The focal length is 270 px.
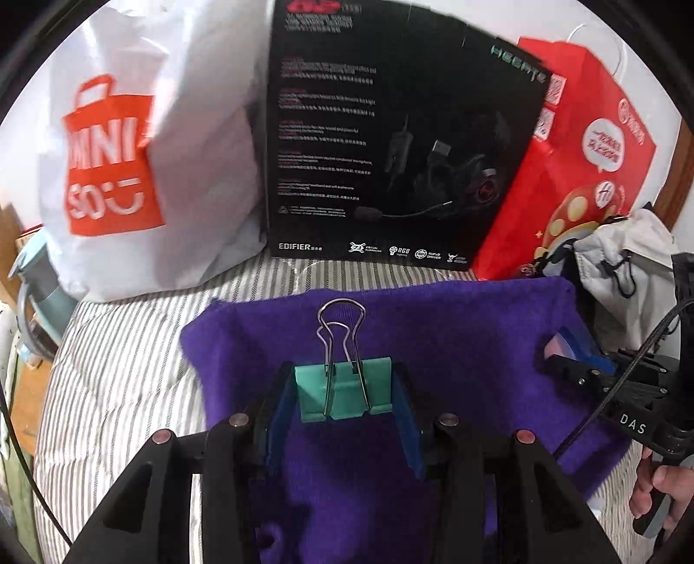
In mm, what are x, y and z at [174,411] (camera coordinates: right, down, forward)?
(-117, 77, 146)

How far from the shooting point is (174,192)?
0.406 feet

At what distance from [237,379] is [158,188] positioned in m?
0.118

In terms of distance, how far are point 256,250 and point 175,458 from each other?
202 millimetres

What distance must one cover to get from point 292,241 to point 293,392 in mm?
159

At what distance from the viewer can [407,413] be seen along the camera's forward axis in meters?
0.081

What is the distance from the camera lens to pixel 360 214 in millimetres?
212

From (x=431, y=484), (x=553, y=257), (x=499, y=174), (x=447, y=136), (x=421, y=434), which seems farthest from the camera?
(x=553, y=257)

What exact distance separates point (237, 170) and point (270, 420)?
0.533 ft

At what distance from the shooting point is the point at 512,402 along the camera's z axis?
0.559 ft

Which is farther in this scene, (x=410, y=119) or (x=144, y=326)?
(x=144, y=326)

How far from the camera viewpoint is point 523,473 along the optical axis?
46 millimetres

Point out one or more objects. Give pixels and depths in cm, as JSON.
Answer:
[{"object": "green binder clip", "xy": [343, 393], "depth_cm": 10.8}]

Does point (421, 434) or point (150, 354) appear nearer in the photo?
point (421, 434)

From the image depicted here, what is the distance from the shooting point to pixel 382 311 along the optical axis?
189 millimetres

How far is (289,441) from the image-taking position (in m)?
0.143

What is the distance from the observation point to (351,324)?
7.28 inches

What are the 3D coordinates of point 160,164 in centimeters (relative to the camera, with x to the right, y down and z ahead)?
(-9.6, -7.2, 10.2)
